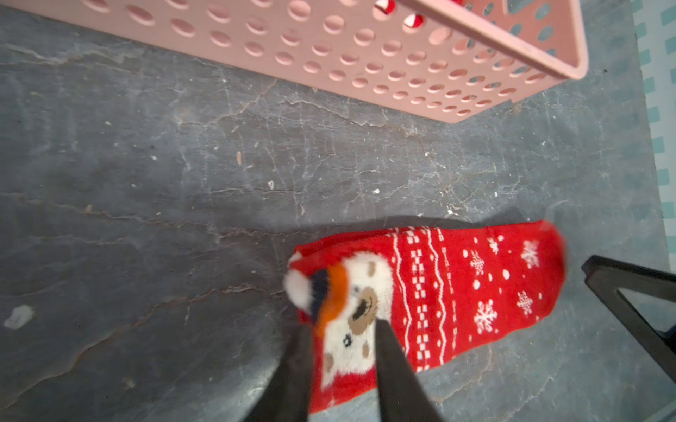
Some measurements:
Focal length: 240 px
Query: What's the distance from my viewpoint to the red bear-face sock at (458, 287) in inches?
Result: From the look of it, the red bear-face sock at (458, 287) is 7 in from the camera.
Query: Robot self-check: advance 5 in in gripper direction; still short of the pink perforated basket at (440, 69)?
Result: no
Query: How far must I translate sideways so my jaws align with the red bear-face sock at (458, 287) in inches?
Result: The horizontal offset in the image from the tool tip to the red bear-face sock at (458, 287) is 3 in to the right.
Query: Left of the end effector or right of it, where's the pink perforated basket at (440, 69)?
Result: In this image, the pink perforated basket at (440, 69) sits on the gripper's right.
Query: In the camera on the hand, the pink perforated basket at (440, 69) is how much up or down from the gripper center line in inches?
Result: Looking through the wrist camera, the vertical separation between the gripper's forward line and the pink perforated basket at (440, 69) is 4 in up.
